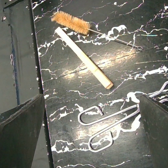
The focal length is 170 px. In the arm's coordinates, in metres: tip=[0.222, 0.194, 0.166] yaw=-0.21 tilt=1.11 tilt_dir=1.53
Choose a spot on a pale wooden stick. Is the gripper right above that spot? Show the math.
Pale wooden stick: pixel (83, 58)
Spot straight below the gripper: (122, 105)
Offset right in the picture ≈ -0.068 m
Offset up in the picture ≈ 0.092 m
Picture right, in the arm's axes = (cos(yaw), sin(yaw)) = (cos(-0.21), sin(-0.21)) = (0.978, -0.208)
Picture up, in the arm's axes = (-sin(yaw), cos(yaw)) = (0.208, 0.978)
Move = offset right * picture right + offset up * picture up = -0.068 * (0.978, -0.208) + 0.092 * (0.208, 0.978) = (-0.047, 0.104) m
New position = tip + move = (0.222, 0.194) + (-0.047, 0.104) = (0.175, 0.298) m
Distance to move = sqrt((-0.047)^2 + 0.104^2) = 0.114 m
Lined up (within 0.02 m)? 0.114 >= 0.02, so no
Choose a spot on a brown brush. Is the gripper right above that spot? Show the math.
Brown brush: pixel (71, 22)
Spot straight below the gripper: (122, 105)
Offset right in the picture ≈ -0.092 m
Offset up in the picture ≈ 0.169 m
Picture right, in the arm's axes = (cos(yaw), sin(yaw)) = (cos(-0.21), sin(-0.21)) = (0.978, -0.208)
Picture up, in the arm's axes = (-sin(yaw), cos(yaw)) = (0.208, 0.978)
Move = offset right * picture right + offset up * picture up = -0.092 * (0.978, -0.208) + 0.169 * (0.208, 0.978) = (-0.055, 0.184) m
New position = tip + move = (0.222, 0.194) + (-0.055, 0.184) = (0.167, 0.378) m
Distance to move = sqrt((-0.055)^2 + 0.184^2) = 0.192 m
Lined up (within 0.02 m)? 0.192 >= 0.02, so no
